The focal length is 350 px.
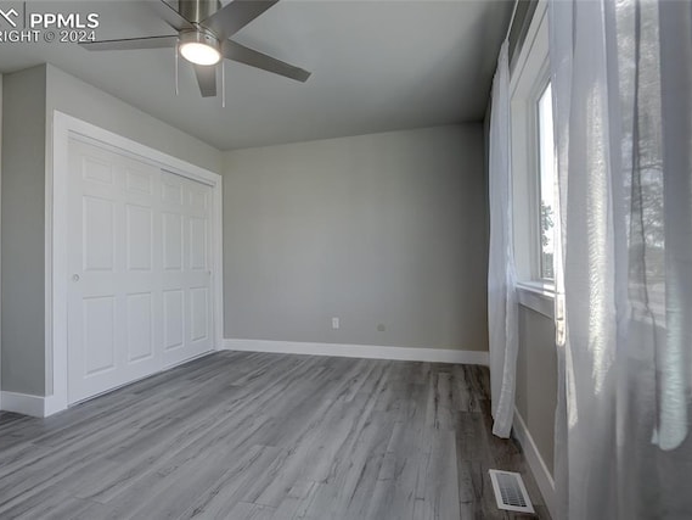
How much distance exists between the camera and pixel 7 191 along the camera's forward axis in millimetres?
2495

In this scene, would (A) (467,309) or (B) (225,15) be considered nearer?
(B) (225,15)

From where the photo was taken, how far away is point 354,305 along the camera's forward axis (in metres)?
3.96

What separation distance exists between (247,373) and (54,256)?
182cm

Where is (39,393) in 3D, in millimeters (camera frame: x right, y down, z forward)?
(-2117, 924, 2384)

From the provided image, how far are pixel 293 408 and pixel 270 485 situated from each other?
0.89 metres

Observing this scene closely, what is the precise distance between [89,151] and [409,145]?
9.66 ft

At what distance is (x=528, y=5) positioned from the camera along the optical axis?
5.87 feet

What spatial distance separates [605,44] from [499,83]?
1526mm

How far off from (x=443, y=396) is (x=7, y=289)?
3.30m

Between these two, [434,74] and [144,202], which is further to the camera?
[144,202]

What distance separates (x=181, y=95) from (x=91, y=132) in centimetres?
74

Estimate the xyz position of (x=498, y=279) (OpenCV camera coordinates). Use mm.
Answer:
(932, 120, 2209)

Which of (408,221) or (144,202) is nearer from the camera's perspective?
(144,202)

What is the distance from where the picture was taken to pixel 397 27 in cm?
215

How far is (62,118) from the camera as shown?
2.49 m

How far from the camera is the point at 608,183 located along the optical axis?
803 millimetres

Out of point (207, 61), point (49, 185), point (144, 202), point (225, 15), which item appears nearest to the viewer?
point (225, 15)

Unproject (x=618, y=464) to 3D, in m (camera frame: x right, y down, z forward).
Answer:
(0.52, 0.39, 0.70)

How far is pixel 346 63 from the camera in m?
2.52

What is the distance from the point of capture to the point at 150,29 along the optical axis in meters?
2.09

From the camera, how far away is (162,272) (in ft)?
11.4

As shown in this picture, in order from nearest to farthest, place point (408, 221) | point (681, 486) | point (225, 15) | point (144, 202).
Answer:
1. point (681, 486)
2. point (225, 15)
3. point (144, 202)
4. point (408, 221)
